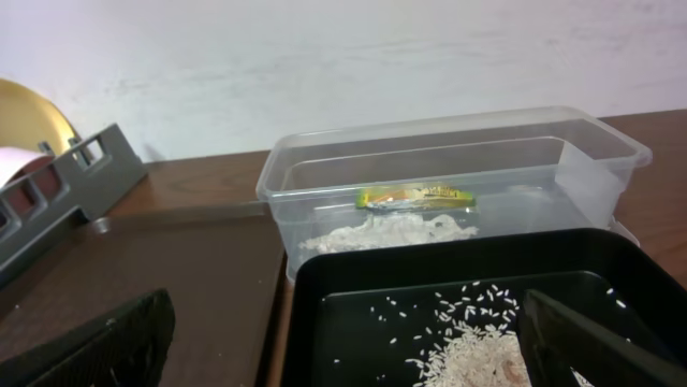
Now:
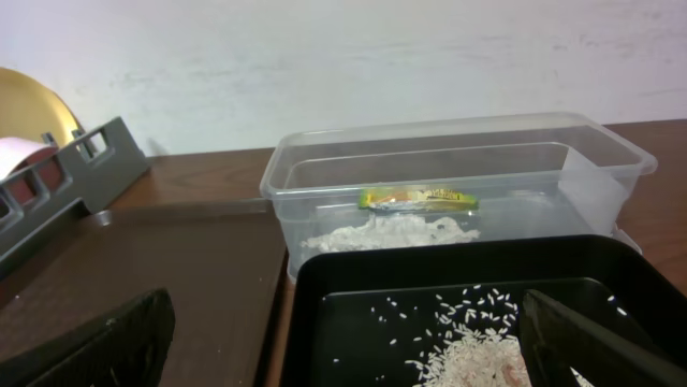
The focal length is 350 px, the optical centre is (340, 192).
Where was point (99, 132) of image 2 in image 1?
[95, 140]
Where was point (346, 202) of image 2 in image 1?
[343, 202]
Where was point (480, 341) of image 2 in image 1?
[480, 337]
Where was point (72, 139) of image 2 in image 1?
[68, 147]
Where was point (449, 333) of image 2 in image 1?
[449, 331]
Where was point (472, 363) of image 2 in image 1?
[473, 360]
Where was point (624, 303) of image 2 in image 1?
[623, 296]
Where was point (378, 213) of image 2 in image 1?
[376, 212]
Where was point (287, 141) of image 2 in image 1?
[282, 143]
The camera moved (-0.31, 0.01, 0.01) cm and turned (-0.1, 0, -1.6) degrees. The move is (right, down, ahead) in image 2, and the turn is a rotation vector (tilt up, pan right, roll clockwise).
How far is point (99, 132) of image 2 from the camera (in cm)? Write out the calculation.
In image 1: (95, 140)
Lens distortion: small
Without the rotation = (95, 140) rotated by (0.1, 0, 1.6) degrees = (96, 133)
Shift in x = 96 - 99 = -3 px, too small to triangulate
Depth ≈ 51.5 cm
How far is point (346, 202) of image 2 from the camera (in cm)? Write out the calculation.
In image 1: (343, 202)
Lens distortion: small
Without the rotation = (343, 202) rotated by (0.1, 0, 1.6) degrees = (343, 201)
Shift in x = 343 - 346 = -3 px, too small to triangulate
Depth ≈ 28.9 cm
